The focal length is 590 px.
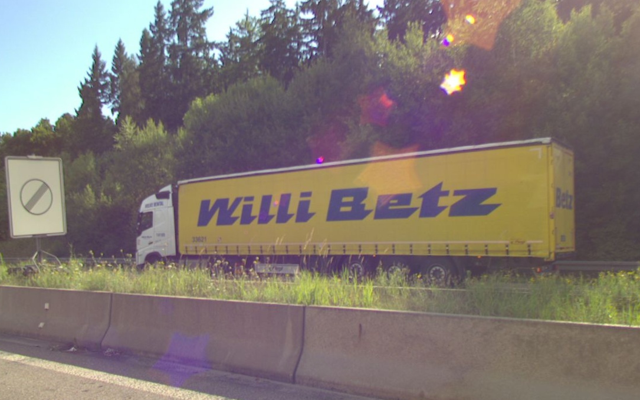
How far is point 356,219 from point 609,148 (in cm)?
688

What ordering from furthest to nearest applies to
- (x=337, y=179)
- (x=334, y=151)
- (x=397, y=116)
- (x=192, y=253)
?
1. (x=334, y=151)
2. (x=397, y=116)
3. (x=192, y=253)
4. (x=337, y=179)

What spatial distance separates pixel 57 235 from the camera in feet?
38.7

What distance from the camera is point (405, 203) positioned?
718 inches

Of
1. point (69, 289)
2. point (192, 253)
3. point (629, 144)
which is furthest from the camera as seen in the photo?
point (192, 253)

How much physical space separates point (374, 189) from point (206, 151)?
19.3m

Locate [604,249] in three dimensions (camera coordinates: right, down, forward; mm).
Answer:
(6730, 1191, 15510)

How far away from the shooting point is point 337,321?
6434 mm

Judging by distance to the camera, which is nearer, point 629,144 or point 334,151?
point 629,144

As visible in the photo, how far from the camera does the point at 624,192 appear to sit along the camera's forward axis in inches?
606

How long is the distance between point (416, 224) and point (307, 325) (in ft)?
38.6

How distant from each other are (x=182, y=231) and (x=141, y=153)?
1840 centimetres

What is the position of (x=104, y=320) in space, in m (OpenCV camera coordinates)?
(-3.27, 1.78, 8.49)

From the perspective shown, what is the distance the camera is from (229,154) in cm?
3269

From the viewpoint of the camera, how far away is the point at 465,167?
17.4 meters

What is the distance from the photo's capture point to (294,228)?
20.2m

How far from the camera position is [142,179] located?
131 ft

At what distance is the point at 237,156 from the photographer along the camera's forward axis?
33669 mm

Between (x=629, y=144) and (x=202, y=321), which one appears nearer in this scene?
(x=202, y=321)

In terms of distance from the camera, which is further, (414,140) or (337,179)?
(414,140)

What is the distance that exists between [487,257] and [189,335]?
1155cm

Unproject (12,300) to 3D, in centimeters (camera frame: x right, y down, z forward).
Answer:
(-575, 181, 1021)

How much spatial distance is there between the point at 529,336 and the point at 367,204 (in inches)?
531
